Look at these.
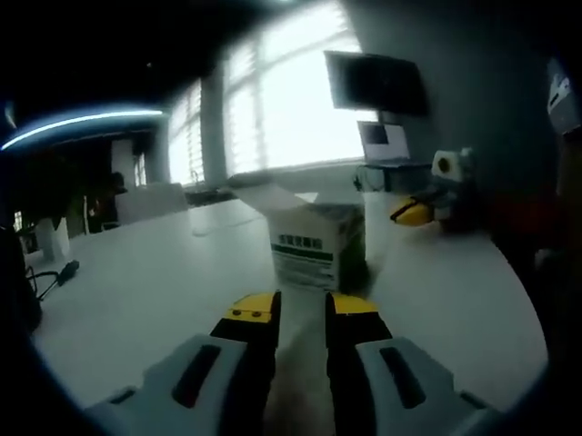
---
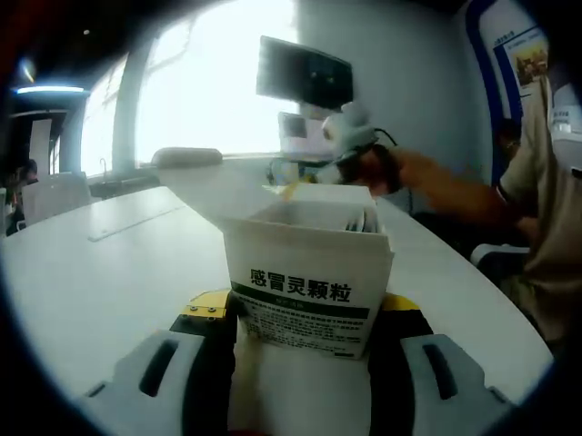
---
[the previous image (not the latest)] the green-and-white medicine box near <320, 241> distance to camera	17.2 cm.
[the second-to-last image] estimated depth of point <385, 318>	12.9 cm.
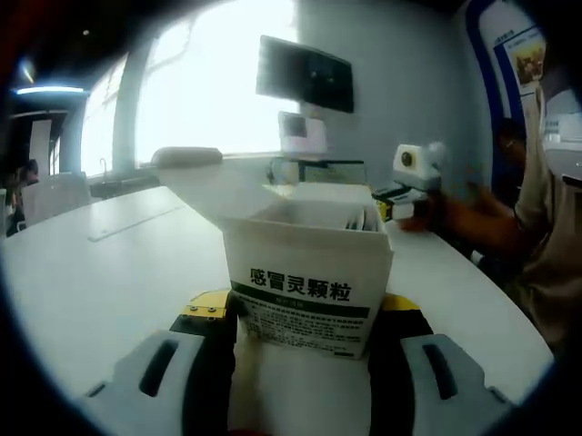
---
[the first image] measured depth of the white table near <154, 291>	19.9 cm.
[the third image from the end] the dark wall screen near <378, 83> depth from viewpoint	83.3 cm.
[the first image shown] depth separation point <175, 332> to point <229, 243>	29.6 cm.
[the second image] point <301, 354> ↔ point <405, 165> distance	29.8 cm.
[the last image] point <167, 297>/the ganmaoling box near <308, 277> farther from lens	Point <167, 297>.
